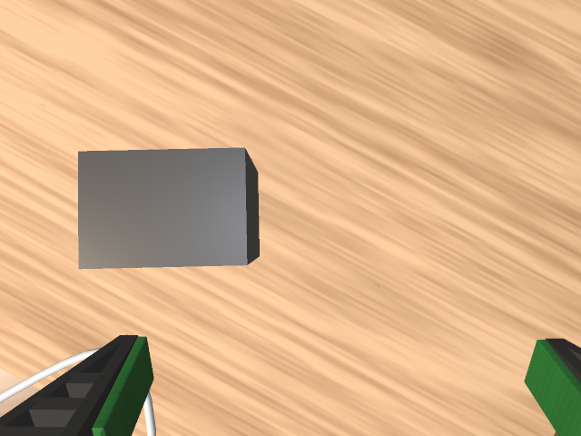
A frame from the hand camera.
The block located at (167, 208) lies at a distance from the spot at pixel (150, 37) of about 4.6 inches.
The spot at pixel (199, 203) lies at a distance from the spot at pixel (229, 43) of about 4.4 inches.
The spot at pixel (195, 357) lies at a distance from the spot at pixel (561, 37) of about 10.1 inches.
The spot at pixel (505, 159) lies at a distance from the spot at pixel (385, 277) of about 3.5 inches.
